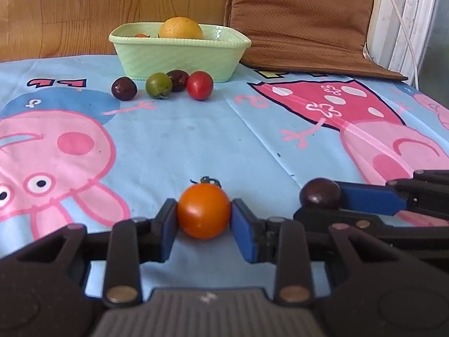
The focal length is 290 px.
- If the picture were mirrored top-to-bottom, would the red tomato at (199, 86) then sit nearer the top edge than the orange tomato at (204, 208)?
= no
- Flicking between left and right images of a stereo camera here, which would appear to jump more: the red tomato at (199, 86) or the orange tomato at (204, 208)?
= the orange tomato
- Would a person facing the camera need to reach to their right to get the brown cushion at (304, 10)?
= no
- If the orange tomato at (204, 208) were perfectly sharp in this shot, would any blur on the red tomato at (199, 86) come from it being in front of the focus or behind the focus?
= behind the focus
